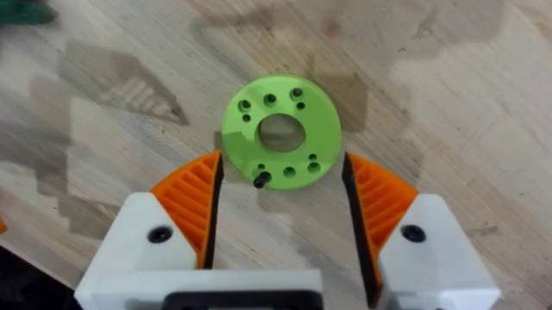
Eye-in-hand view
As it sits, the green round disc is 0.018 m tall.
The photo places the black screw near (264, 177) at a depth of 0.250 m.
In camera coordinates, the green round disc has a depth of 0.229 m.
